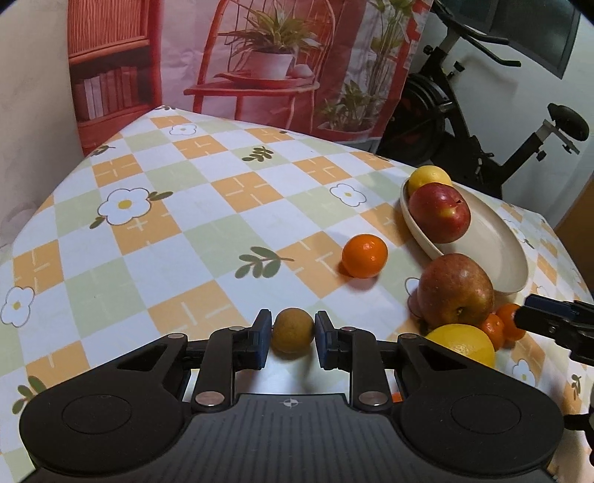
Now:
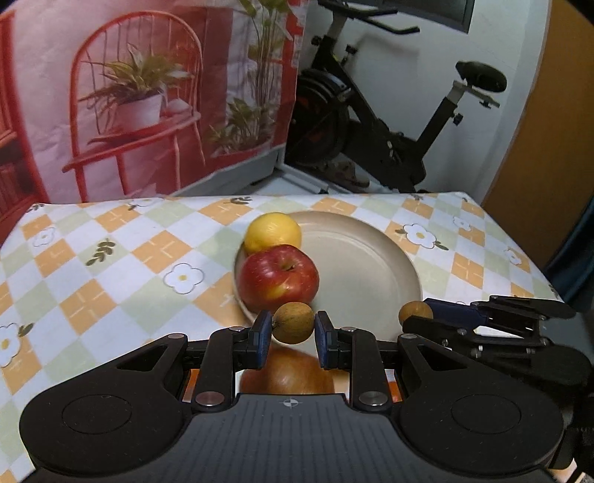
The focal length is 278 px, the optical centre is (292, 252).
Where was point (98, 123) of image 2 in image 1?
[230, 61]
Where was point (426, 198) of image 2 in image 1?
[516, 208]
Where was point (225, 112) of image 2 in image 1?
[340, 91]
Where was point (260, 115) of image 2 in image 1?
[368, 103]
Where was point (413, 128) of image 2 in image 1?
[500, 154]
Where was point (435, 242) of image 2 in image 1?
[525, 240]
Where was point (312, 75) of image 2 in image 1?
[419, 80]
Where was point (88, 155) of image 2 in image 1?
[212, 87]
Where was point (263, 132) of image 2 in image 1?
[367, 120]
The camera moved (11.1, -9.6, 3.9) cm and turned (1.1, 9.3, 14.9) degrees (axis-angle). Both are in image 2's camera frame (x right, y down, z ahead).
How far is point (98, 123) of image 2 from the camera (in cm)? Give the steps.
In image 1: (230, 61)
Lens distortion: too large to triangulate
Depth ≈ 51.8 cm
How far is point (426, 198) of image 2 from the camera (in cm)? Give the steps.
In image 1: (516, 208)
Lens distortion: too large to triangulate
Depth ≈ 48.4 cm
